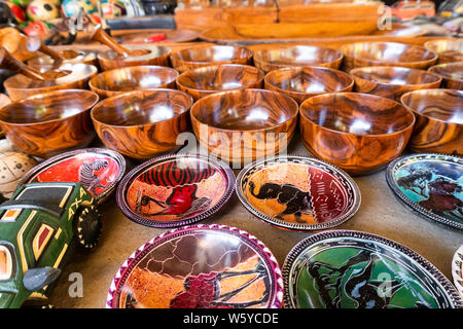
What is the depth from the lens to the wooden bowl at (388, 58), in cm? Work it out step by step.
Edges: (343, 56), (437, 54)
Physical span across the line of sight ≈ 16.5 cm
Span in the image = sqrt((437 - 343)^2 + (56 - 54)^2) = 94 px
Focal length ≈ 290 px
Distance = focal length * physical span / span in the image = 290 * 16.5 / 94 = 50.9 cm
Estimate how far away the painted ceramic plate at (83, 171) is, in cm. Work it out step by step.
Edges: (30, 169), (115, 186)
Physical span across the line of sight ≈ 9.0 cm
Span in the image = sqrt((115 - 30)^2 + (186 - 169)^2) = 87 px
Distance = focal length * physical span / span in the image = 290 * 9.0 / 87 = 30.0 cm
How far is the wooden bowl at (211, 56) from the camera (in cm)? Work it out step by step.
Edges: (170, 61), (252, 51)
Physical span across the line of sight ≈ 15.0 cm
Span in the image = sqrt((252 - 170)^2 + (61 - 51)^2) = 83 px
Distance = focal length * physical span / span in the image = 290 * 15.0 / 83 = 52.4 cm
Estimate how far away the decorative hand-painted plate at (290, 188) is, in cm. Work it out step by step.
Edges: (235, 188), (360, 198)
Physical span across the line of sight ≈ 11.6 cm
Span in the image = sqrt((360 - 235)^2 + (198 - 188)^2) = 125 px
Distance = focal length * physical span / span in the image = 290 * 11.6 / 125 = 26.9 cm
